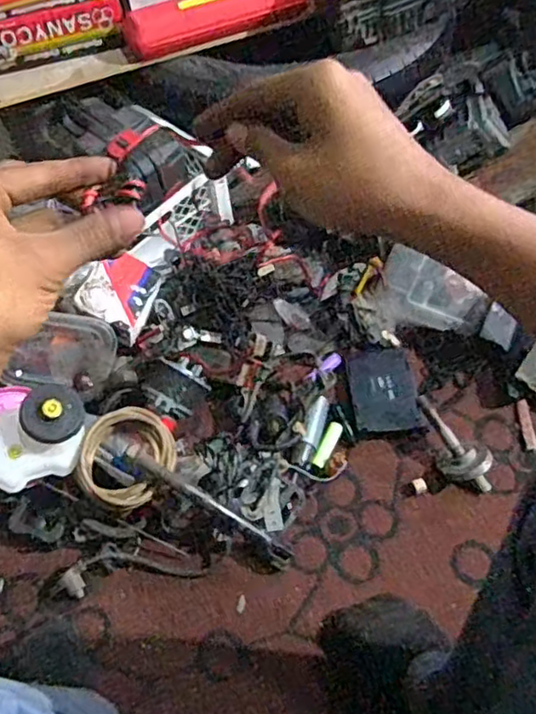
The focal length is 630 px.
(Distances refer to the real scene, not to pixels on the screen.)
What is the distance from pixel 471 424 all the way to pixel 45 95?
2.617 feet

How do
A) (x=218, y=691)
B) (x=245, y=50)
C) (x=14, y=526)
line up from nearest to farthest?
(x=218, y=691) → (x=14, y=526) → (x=245, y=50)

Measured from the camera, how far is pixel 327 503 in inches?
32.12

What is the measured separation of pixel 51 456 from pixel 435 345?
54.8 centimetres

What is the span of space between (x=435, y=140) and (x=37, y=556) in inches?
32.36

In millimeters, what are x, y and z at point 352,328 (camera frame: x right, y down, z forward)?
(122, -42, 915)

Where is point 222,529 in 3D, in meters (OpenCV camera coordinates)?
(-0.057, 0.210, 0.766)

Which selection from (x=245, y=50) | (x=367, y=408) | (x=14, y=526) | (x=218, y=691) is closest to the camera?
(x=218, y=691)

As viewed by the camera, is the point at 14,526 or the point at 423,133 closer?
the point at 14,526

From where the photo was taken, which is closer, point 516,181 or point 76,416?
point 76,416

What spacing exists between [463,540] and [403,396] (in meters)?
0.199

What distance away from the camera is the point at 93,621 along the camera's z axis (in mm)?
737

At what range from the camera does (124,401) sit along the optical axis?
83.1cm

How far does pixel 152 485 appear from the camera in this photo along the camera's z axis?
2.425 ft

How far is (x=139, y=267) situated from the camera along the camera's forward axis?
0.806 meters

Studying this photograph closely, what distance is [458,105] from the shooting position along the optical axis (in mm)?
958

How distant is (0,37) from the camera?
34.51 inches

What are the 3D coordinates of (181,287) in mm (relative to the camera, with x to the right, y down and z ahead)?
(-118, -95, 843)

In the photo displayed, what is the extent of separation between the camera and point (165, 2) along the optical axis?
0.916 metres

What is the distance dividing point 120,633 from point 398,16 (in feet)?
3.082

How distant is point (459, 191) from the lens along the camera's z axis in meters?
0.310

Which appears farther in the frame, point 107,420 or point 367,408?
point 367,408

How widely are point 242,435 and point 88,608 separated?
279mm
